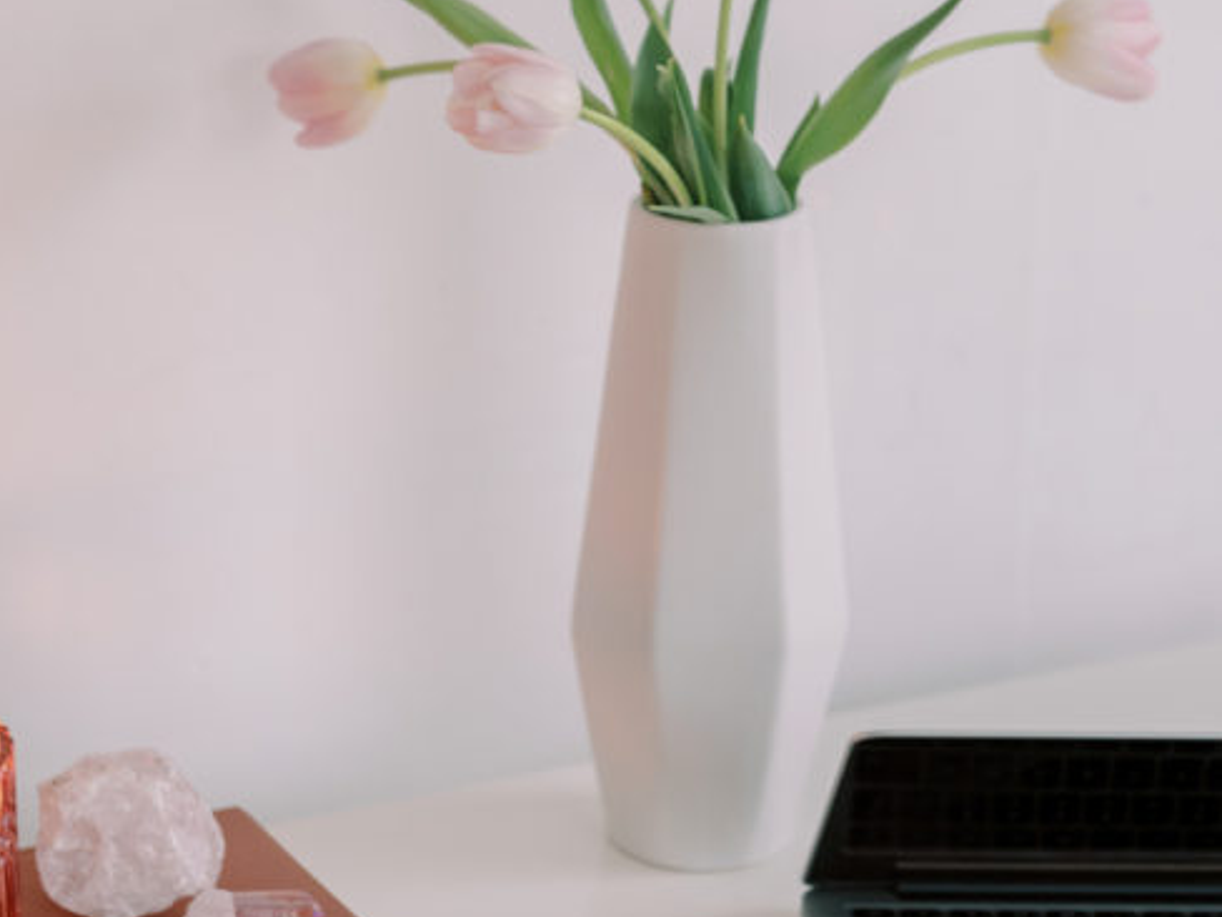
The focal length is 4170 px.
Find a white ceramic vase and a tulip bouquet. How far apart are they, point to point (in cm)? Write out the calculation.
White ceramic vase: at (712, 544), depth ~ 174.1 cm
Tulip bouquet: at (649, 78), depth ~ 176.2 cm
Difference in the image plane ~ 19.7 cm
Depth difference = 176.2 - 174.1 = 2.1 cm
Total distance = sqrt(difference in the image plane**2 + depth difference**2) = sqrt(19.7**2 + 2.1**2) = 19.8 cm
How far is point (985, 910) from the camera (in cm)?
173.8
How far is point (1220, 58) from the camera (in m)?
2.06
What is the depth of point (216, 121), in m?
1.82
